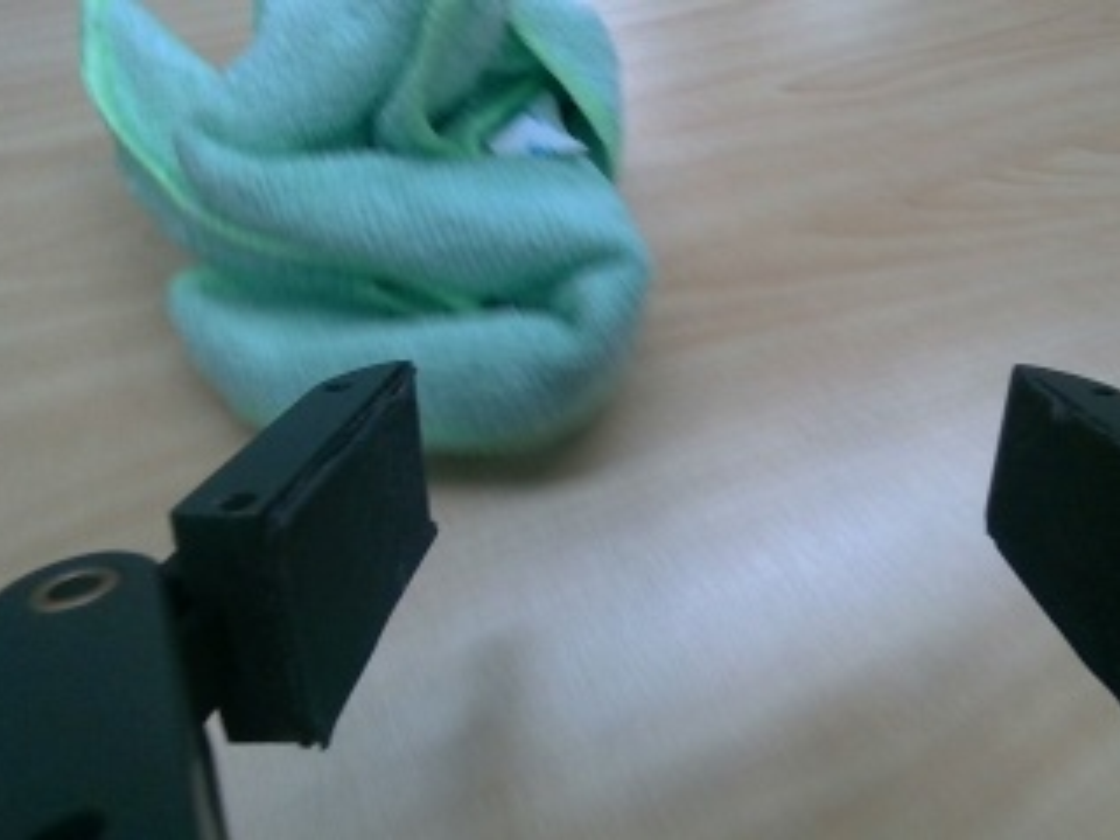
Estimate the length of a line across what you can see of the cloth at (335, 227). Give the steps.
Real size ≈ 9.8 cm
Endpoints: (162, 227), (635, 227)
Size in pixels = 635 - 162 = 473 px
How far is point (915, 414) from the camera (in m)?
0.167
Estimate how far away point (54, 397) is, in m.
0.159
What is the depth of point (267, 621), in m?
0.069
